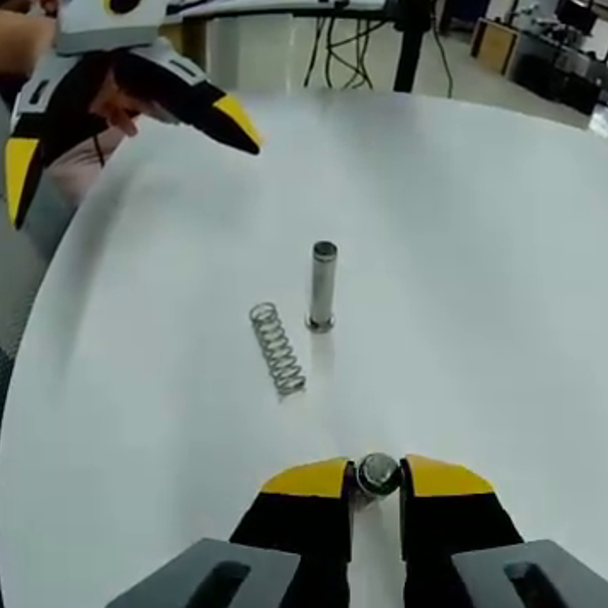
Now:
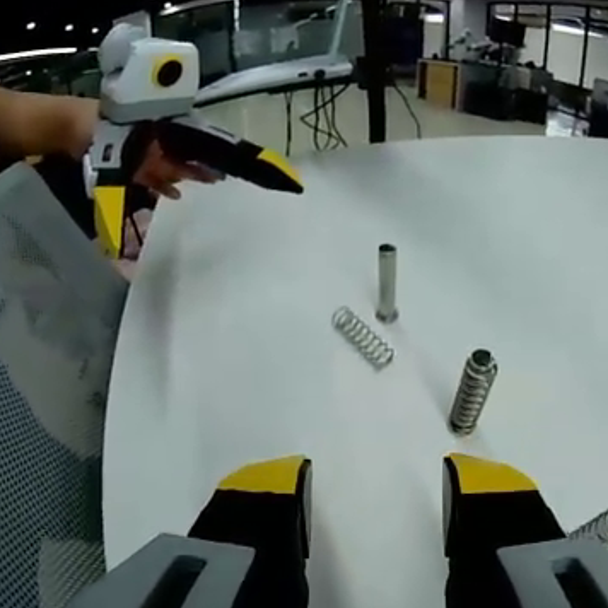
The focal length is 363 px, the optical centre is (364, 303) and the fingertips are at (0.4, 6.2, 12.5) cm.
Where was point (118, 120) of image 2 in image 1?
[65, 50]
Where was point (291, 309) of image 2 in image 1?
[215, 286]
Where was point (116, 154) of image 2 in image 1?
[48, 94]
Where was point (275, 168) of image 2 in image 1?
[232, 120]
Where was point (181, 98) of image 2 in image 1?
[141, 26]
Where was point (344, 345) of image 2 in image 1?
[258, 348]
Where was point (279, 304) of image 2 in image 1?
[205, 276]
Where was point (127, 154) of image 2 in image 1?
[63, 92]
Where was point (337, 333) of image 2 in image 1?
[254, 331]
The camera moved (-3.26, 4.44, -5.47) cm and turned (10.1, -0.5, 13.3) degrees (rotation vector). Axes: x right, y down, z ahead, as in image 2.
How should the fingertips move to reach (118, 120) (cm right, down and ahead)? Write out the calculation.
Same point in image 1: (65, 50)
Lens distortion: too large to triangulate
Depth by eye ≈ 18.7 cm
Right of the camera ≈ -17.2 cm
Down from the camera ≈ -12.9 cm
Offset = (right, down, depth) - fingertips = (-17.2, -12.9, 18.7) - (0.4, 6.2, 12.5) = (-17.6, -19.1, 6.2) cm
Between the fingers? no
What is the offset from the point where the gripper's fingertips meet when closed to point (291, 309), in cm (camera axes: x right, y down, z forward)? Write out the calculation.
Same point in image 1: (215, 286)
Lens distortion: small
With the camera's turn undone = (215, 286) rotated by (-10.1, 0.5, -13.3) degrees = (224, 385)
Disparity in y = 385 - 309 = 76 px
Pixels from centre = 385 - 303 = 82 px
Depth = (focal length * move down - pixels from centre * move ahead) / disparity = (363 * 4.44 - 82 * (-5.47)) / 76 = (1611.72 - (-448.54)) / 76 = 2060.26 / 76 = 27.1 cm
Right of the camera = (x - centre x) * depth / focal length = (291 - 364) * 27.1 / 363 = -5.4 cm
Down from the camera = (y - centre y) * depth / focal length = (309 - 303) * 27.1 / 363 = 0.4 cm
Offset = (right, down, depth) - fingertips = (-5.4, 0.4, 27.1) - (0.4, 6.2, 12.5) = (-5.8, -5.8, 14.6) cm
Between the fingers? no
